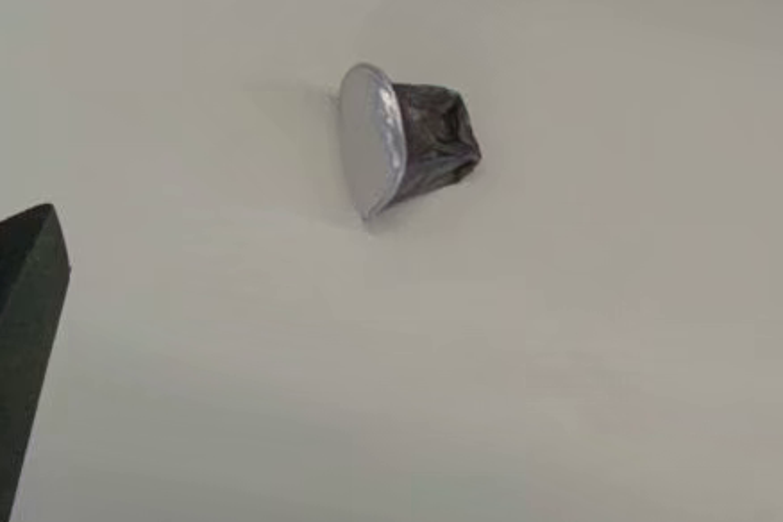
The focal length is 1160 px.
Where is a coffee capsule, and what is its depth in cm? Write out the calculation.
Pixel: (404, 136)
Edges: (378, 68), (423, 196)
Span in the image = √((423 - 378)² + (196 - 68)²) = 136 px
Real span ≈ 3.1 cm
Depth = focal length × real span / span in the image = 1160 × 3.1 / 136 = 26.4 cm
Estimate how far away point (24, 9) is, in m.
0.299
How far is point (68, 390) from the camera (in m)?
0.281
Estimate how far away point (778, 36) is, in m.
0.291
